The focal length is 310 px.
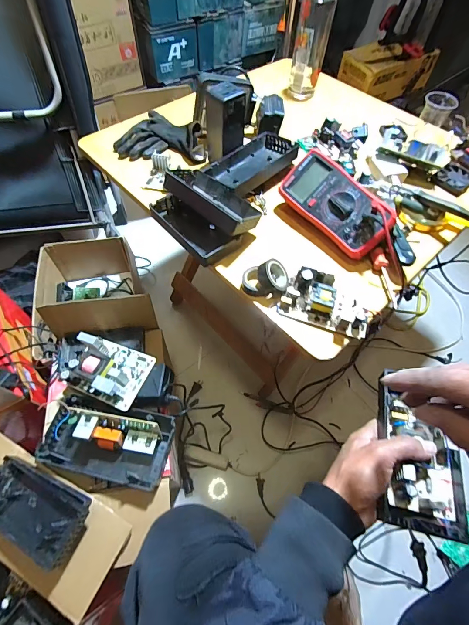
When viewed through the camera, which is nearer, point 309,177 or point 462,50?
point 309,177

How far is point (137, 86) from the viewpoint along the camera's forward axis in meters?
1.218

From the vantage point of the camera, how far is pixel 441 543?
73.9 centimetres

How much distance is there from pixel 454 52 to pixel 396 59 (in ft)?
2.630

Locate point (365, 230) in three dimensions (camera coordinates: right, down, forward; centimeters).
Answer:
(19.6, -12.3, 47.0)

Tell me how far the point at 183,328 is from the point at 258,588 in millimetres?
843

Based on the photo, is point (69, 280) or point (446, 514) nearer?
point (446, 514)

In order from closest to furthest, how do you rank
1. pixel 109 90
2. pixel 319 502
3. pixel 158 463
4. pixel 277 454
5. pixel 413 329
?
1. pixel 319 502
2. pixel 158 463
3. pixel 277 454
4. pixel 413 329
5. pixel 109 90

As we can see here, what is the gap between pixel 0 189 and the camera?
90.7cm

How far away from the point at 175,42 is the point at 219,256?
3.655ft

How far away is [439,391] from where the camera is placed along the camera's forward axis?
220 millimetres

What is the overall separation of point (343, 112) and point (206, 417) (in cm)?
86.0

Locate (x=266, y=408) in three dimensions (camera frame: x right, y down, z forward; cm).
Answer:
(9.1, 27.6, 90.3)

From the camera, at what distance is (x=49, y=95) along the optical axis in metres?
0.734

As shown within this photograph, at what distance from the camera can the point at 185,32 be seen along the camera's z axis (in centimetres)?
112.1

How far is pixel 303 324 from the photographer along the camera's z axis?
43.8 centimetres

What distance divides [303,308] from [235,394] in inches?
22.08

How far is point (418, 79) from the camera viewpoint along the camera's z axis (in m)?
1.446

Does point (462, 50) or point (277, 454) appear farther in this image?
point (462, 50)

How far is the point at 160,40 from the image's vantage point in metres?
1.096

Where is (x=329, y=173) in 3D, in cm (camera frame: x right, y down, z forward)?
(14.9, -21.9, 49.3)

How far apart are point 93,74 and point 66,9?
0.553 metres

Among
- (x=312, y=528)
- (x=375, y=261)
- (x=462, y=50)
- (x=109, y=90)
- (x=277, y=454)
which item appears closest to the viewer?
(x=312, y=528)
